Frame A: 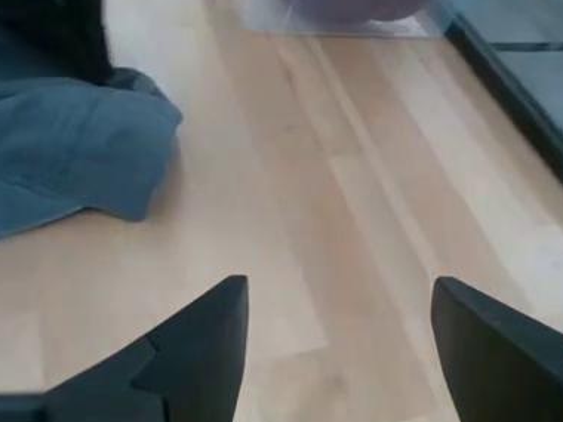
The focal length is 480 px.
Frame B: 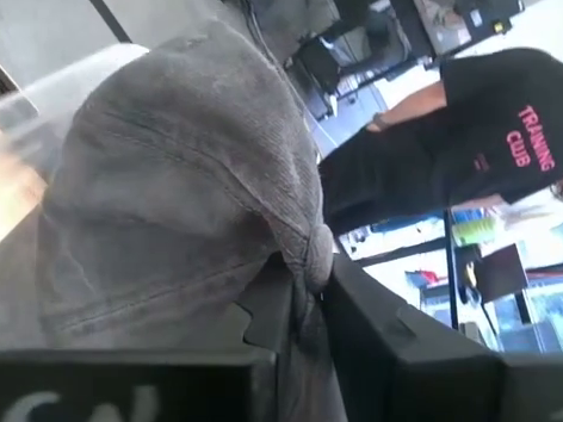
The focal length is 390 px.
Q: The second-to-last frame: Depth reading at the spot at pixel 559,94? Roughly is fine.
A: roughly 2193 mm
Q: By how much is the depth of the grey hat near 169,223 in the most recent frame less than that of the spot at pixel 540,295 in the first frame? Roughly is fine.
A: 200 mm
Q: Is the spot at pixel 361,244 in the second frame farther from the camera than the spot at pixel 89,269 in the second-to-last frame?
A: yep
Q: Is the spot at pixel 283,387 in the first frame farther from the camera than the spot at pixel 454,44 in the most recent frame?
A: nope
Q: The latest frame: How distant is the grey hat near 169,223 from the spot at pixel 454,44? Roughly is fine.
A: roughly 3073 mm
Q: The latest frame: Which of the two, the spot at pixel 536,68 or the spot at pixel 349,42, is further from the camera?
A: the spot at pixel 349,42
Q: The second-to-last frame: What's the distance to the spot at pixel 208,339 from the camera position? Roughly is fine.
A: roughly 75 mm
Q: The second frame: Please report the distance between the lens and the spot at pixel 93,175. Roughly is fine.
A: roughly 116 mm
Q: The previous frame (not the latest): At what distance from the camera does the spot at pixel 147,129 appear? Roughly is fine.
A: roughly 271 mm
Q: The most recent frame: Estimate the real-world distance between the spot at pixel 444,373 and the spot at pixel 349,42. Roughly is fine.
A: roughly 3435 mm
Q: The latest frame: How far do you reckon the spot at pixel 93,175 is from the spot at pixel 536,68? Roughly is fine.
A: roughly 1433 mm
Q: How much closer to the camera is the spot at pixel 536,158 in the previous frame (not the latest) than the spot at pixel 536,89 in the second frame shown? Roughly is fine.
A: 813 mm
